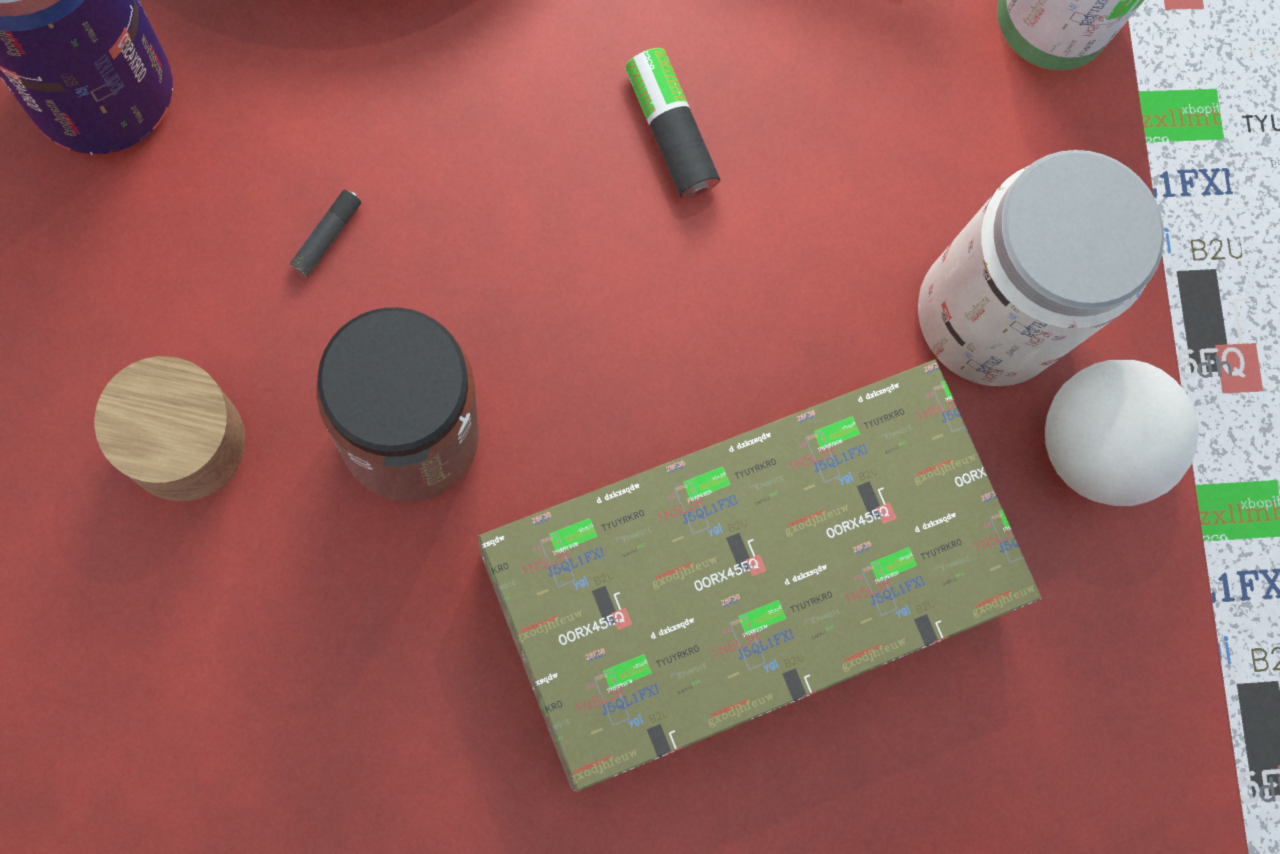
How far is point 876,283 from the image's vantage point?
76.0cm

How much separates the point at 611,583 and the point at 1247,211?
1.032 metres

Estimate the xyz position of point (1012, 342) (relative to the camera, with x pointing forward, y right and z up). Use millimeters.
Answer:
(680, 160, 36)

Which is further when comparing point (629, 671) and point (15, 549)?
point (15, 549)

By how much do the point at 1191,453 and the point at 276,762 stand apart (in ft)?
1.394

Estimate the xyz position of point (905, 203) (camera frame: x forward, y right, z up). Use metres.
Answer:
(0.769, 0.129, 0.109)

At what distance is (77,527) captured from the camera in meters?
0.705

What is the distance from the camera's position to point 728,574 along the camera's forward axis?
0.663 meters

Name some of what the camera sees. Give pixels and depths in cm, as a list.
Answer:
- battery (672, 123): 74.6 cm
- cylinder (170, 428): 66.9 cm

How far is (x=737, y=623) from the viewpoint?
65.9 centimetres

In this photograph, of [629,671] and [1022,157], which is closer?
[629,671]

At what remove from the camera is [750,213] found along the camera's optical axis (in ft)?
2.499

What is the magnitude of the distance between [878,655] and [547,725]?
14.8 centimetres

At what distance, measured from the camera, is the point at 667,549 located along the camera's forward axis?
66.3cm

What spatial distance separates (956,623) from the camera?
2.188 feet

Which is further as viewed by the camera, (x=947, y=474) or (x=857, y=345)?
(x=857, y=345)

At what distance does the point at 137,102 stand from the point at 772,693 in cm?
38.3

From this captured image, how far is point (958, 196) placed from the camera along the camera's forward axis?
772 mm
